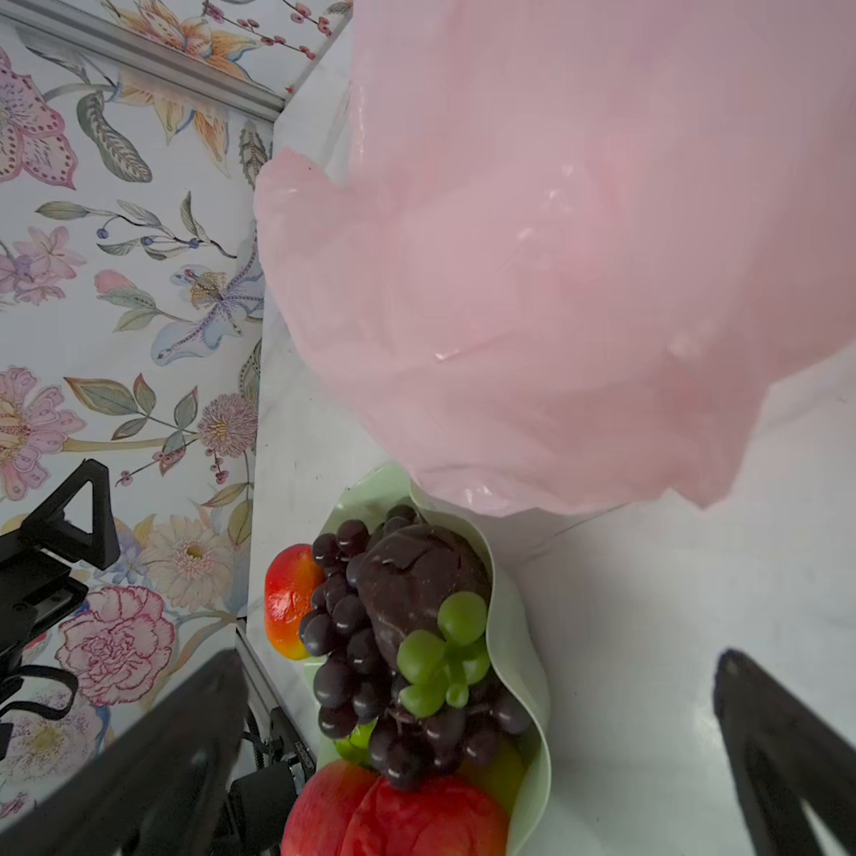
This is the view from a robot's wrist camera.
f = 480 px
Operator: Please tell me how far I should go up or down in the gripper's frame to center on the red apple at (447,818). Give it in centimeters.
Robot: 13.1 centimeters down in the tool frame.
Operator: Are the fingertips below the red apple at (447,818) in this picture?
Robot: No.
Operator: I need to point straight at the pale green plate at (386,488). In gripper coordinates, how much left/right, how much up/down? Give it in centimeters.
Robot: The gripper should go 4.8 centimeters to the left and 7.7 centimeters down.
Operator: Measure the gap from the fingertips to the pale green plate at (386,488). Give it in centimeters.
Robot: About 19.0 centimeters.
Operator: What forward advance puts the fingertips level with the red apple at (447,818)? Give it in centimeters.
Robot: About 3.7 centimeters, forward only.
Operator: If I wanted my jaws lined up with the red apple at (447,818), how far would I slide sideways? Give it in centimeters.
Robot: Roughly 0.9 centimeters to the left.
